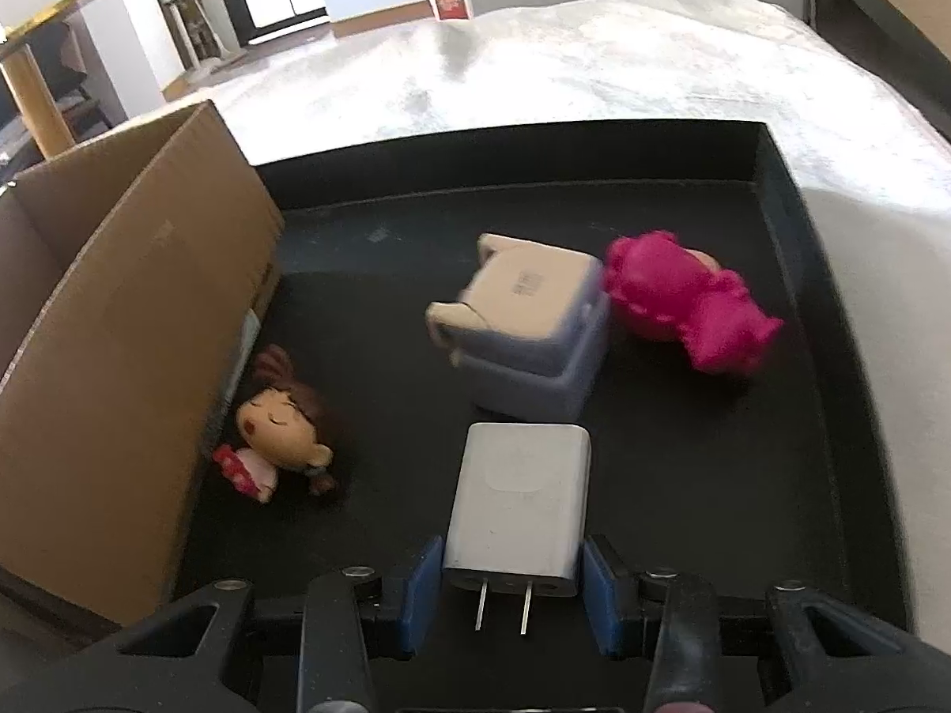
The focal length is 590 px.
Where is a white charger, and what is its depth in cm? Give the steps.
Position in the image: (518, 509)
Opposite edges: (508, 593), (528, 424)
Size in the image = √((528 - 508)² + (593 - 424)²) = 170 px
Physical size ≈ 3.9 cm
Distance from the camera = focal length × physical size / size in the image = 590 × 3.9 / 170 = 13.5 cm
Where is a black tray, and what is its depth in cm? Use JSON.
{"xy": [825, 327], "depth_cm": 16.6}
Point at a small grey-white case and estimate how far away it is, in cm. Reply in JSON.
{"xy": [526, 323], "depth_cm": 15.6}
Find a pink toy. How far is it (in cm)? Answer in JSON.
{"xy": [687, 307], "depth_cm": 17.3}
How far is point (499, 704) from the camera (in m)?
0.132
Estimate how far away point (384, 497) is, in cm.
17.3
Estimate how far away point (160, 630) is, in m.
0.071
